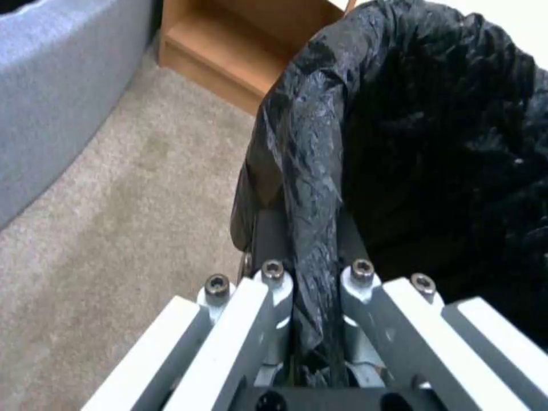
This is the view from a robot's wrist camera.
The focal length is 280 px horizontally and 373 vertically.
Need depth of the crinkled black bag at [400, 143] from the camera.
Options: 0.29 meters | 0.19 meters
0.19 meters
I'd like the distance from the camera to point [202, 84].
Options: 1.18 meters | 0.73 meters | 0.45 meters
0.73 meters
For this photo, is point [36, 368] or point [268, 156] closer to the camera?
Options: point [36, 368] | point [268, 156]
point [268, 156]
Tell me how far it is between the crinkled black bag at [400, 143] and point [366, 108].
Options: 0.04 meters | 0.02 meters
0.04 meters
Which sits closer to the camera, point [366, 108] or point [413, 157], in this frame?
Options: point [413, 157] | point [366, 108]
point [366, 108]
